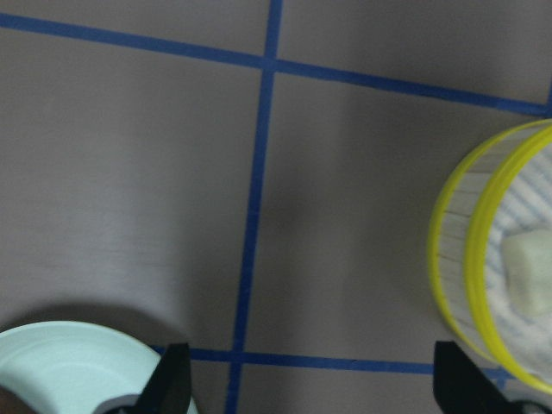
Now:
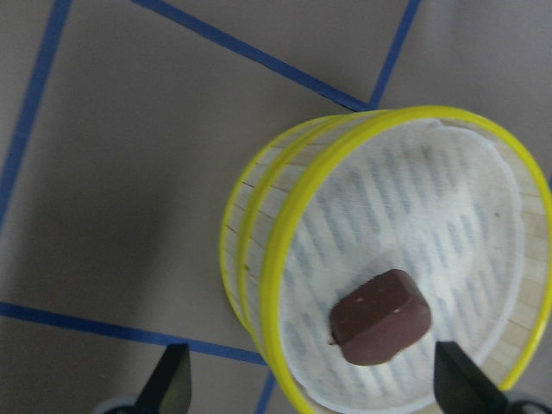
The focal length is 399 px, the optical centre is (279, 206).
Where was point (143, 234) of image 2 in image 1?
[361, 276]
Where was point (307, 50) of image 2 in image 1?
[478, 70]
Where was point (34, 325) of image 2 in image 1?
[288, 370]
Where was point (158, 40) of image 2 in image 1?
[344, 103]
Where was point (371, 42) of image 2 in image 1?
[540, 43]
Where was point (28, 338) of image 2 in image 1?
[284, 382]
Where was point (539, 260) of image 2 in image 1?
out of view
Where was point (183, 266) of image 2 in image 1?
[400, 299]
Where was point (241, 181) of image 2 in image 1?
[442, 211]
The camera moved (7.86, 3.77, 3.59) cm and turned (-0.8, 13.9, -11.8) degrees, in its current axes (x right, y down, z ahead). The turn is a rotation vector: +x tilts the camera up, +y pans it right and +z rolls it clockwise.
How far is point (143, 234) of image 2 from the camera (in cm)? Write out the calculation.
Same point in image 1: (361, 276)
Lens distortion: small
Without the rotation = (361, 276) rotated by (0.8, -13.9, 11.8) degrees = (249, 274)
Shift in x = 249 - 143 = 106 px
Pixels from centre = 249 - 279 = -30 px
Depth = (focal length * move right - pixels from centre * move ahead) / shift = (399 * 7.86 - (-30) * 3.59) / 106 = (3136.14 - (-107.7)) / 106 = 3243.84 / 106 = 30.6 cm
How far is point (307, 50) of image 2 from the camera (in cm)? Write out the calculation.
Same point in image 1: (478, 70)
Lens distortion: small
Without the rotation = (478, 70) rotated by (0.8, -13.9, 11.8) degrees = (391, 107)
Shift in x = 391 - 307 = 84 px
Pixels from centre = 391 - 279 = 112 px
Depth = (focal length * move right - pixels from centre * move ahead) / shift = (399 * 7.86 - 112 * 3.59) / 84 = (3136.14 - 402.08) / 84 = 2734.06 / 84 = 32.5 cm
